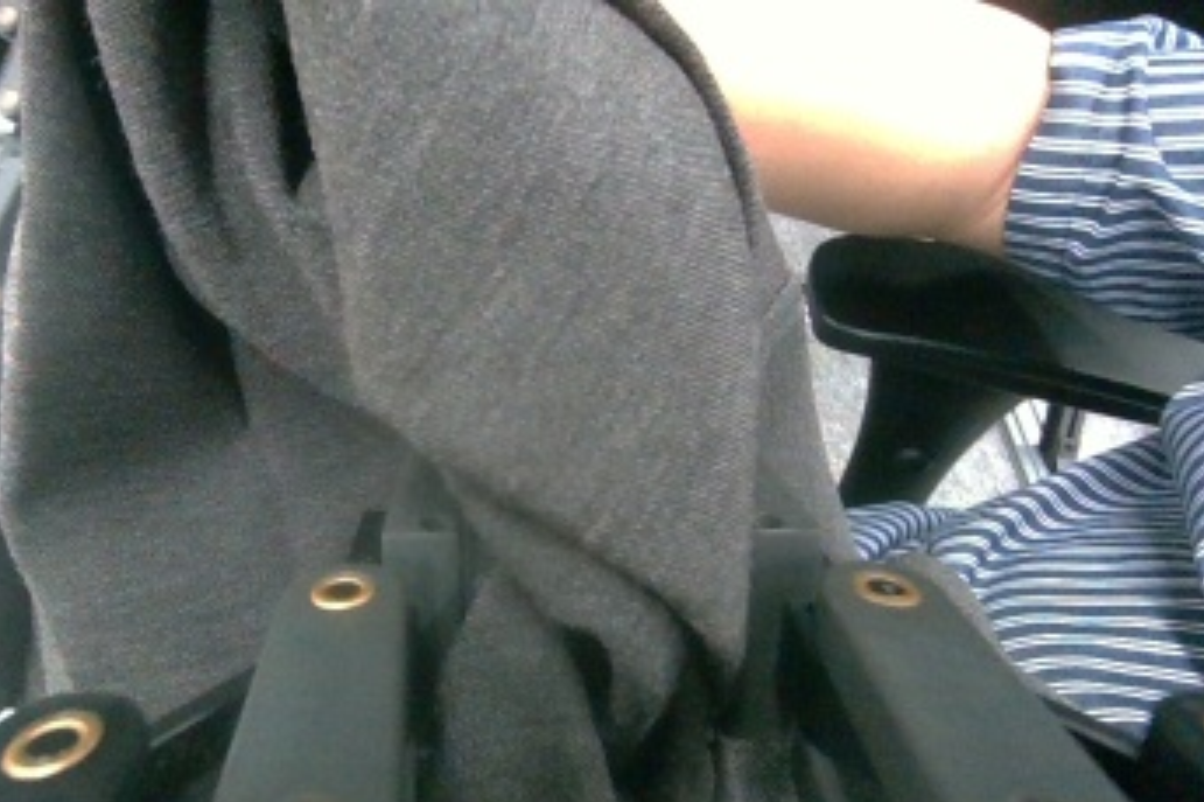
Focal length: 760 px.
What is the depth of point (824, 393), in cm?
131.1
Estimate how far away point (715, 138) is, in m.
0.084
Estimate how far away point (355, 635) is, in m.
0.067
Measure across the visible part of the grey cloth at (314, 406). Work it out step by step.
True size: about 11.2 cm
Endpoints: (1, 388), (818, 436)
Size in pixels = sqrt((818 - 1)^2 + (436 - 388)^2) = 818 px
